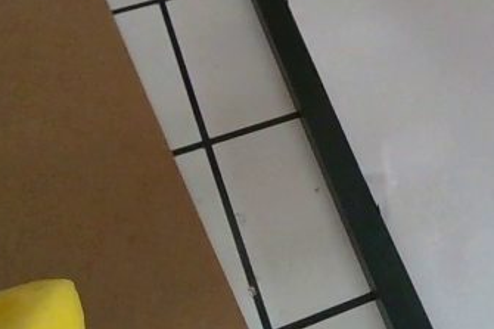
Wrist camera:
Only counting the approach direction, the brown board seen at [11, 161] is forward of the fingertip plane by 0.175 m.
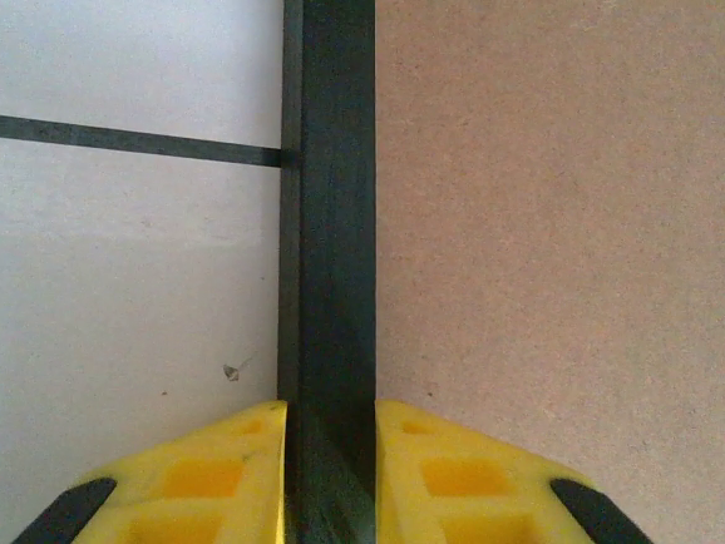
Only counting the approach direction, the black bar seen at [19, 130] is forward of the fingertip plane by 0.018 m.
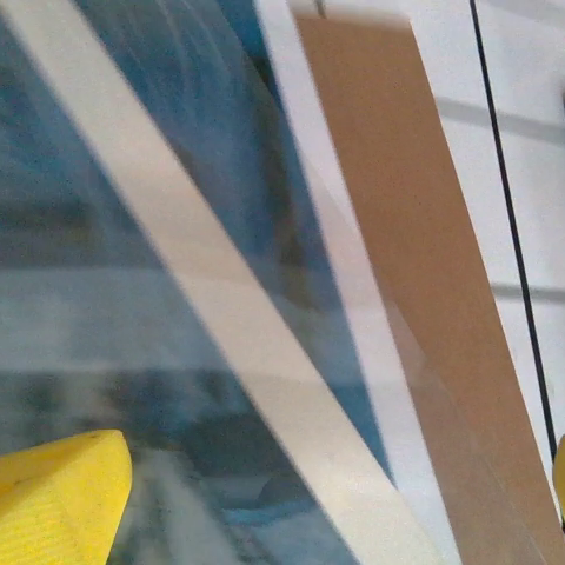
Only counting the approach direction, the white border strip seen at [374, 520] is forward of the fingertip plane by 0.039 m.
